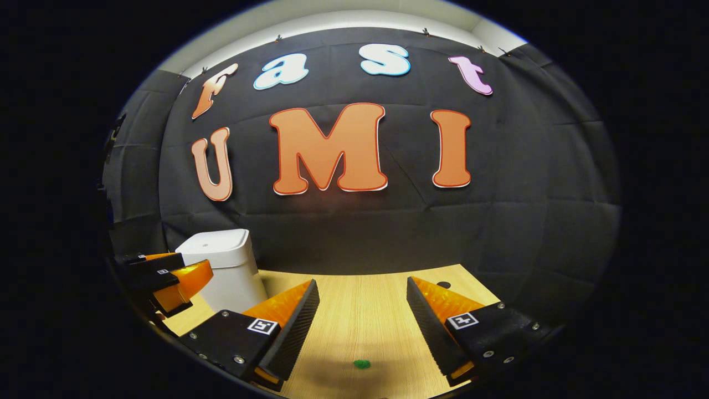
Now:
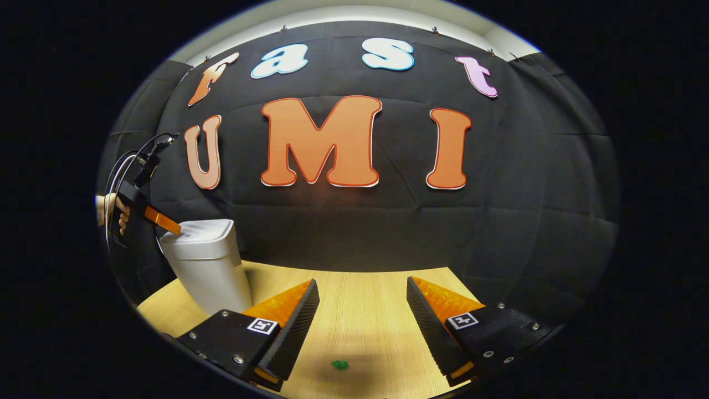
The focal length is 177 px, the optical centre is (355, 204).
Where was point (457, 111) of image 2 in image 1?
[456, 111]
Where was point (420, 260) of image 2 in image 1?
[433, 258]
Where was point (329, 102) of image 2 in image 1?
[334, 111]
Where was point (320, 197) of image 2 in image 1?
[333, 202]
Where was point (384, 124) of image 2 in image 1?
[388, 129]
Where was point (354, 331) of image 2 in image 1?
[374, 331]
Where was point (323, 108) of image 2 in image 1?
[329, 116]
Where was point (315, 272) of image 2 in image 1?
[330, 277]
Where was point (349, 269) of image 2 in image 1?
[364, 272]
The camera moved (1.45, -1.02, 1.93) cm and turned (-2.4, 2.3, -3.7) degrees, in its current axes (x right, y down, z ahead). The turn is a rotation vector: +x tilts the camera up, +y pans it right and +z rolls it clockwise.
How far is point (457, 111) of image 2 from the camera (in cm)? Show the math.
In image 1: (456, 111)
Lens distortion: too large to triangulate
Estimated depth ≈ 46.6 cm
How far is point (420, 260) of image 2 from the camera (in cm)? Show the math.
In image 1: (433, 258)
Lens distortion: too large to triangulate
Estimated depth ≈ 62.8 cm
